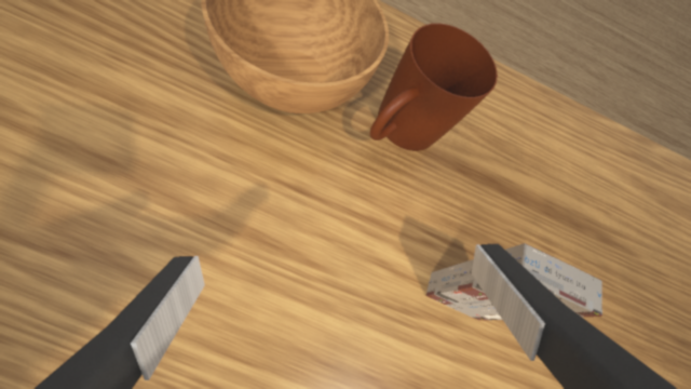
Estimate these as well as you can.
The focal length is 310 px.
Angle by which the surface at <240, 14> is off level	64 degrees
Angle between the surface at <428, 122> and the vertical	3 degrees
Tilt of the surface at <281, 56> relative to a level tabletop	0 degrees
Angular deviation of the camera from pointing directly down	27 degrees
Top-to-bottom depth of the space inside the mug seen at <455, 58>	91 mm
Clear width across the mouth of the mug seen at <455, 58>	83 mm
